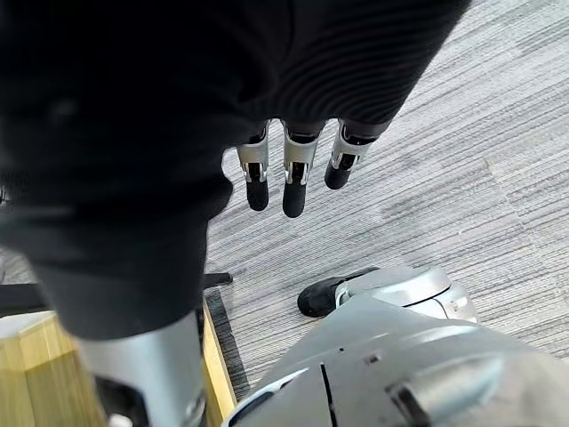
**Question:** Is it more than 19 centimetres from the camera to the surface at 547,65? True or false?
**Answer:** true

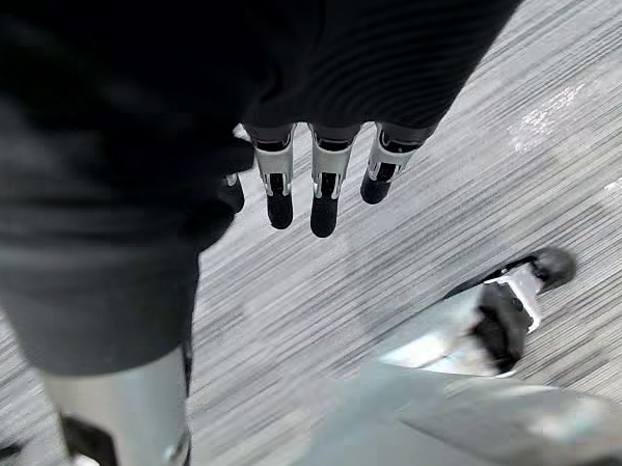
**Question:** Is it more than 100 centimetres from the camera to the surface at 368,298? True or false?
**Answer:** false

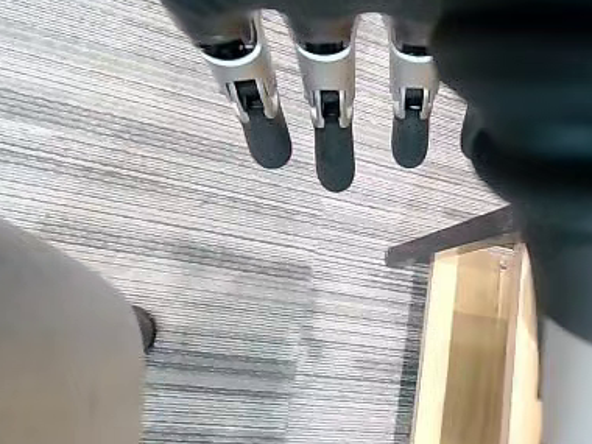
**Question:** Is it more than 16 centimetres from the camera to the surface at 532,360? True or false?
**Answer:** true

